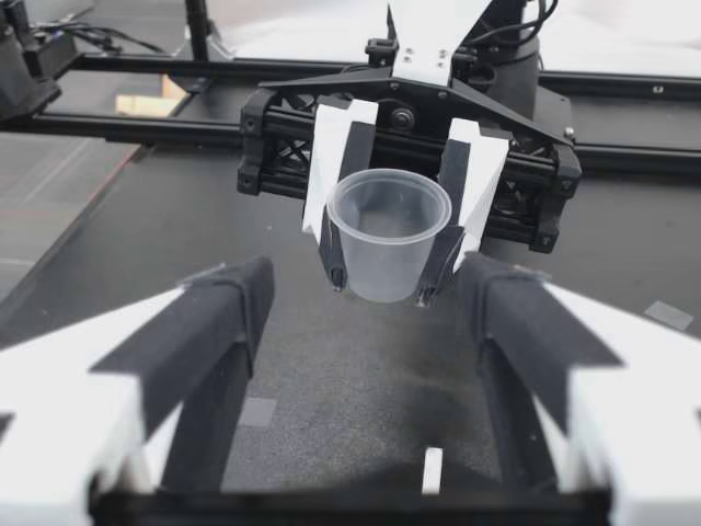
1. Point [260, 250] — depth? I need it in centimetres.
~55.9 cm.
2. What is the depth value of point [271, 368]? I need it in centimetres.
~45.0 cm.
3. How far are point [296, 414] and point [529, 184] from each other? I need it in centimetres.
~20.3 cm.
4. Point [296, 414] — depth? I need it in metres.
~0.419 m.
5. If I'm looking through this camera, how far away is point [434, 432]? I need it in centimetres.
~40.6 cm.
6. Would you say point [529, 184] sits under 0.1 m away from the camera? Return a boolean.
False
